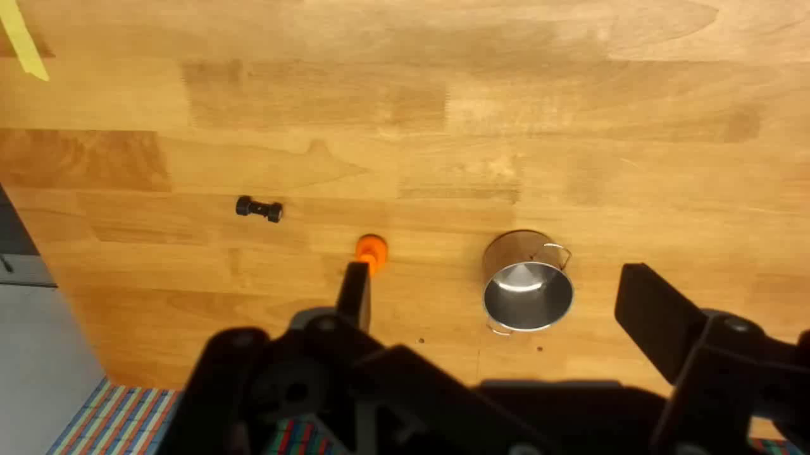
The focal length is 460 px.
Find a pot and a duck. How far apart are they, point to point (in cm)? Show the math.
Pot: at (528, 297), depth ≈ 55.6 cm
Duck: at (373, 252), depth ≈ 54.5 cm
Offset across the image ≈ 19.3 cm
Depth offset = 55.6 − 54.5 = 1.1 cm
Straight-line distance = √(offset across the image² + depth offset²) = √(19.3² + 1.1²) = 19.3 cm
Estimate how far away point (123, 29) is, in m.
0.455
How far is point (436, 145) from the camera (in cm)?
48.6
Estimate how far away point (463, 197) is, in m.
0.516
